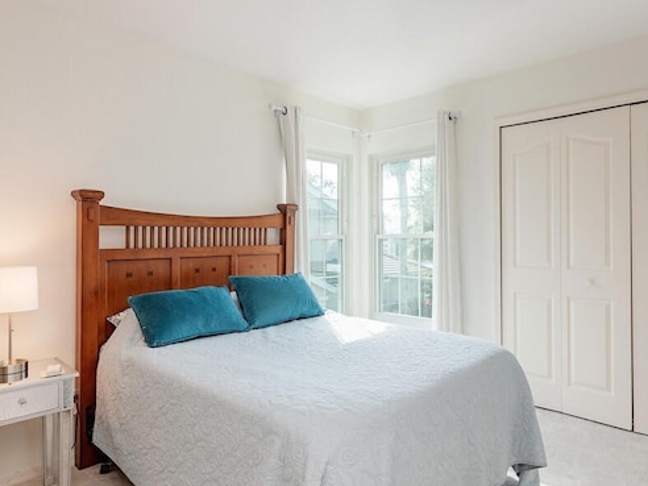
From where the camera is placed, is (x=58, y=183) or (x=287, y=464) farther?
(x=58, y=183)

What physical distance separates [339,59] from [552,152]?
1.70 meters

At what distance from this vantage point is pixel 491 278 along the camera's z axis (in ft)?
11.8

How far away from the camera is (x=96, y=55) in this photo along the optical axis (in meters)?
2.83

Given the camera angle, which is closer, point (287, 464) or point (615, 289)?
point (287, 464)

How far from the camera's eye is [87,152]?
2.79 metres

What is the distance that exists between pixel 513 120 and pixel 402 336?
201 centimetres

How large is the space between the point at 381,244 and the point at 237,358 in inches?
103

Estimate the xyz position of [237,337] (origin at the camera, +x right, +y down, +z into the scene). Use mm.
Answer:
(-477, 531, 2574)

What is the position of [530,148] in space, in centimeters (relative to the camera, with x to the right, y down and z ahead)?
(157, -72, 337)

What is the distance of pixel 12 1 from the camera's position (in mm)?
2536

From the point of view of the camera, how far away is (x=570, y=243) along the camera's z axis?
3174 mm

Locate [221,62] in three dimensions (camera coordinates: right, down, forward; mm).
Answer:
(-733, -1308, 3352)

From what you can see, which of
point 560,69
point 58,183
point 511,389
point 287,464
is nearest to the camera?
point 287,464

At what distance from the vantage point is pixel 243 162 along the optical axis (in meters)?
3.58

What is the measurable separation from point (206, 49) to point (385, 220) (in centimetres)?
224

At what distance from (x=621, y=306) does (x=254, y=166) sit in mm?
2833

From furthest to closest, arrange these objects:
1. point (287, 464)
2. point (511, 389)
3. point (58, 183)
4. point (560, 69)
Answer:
point (560, 69) → point (58, 183) → point (511, 389) → point (287, 464)

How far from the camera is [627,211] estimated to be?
2907 millimetres

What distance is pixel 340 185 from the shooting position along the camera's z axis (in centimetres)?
447

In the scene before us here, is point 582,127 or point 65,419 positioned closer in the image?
point 65,419

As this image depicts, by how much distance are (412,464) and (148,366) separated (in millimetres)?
1316

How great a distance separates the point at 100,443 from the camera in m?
2.49
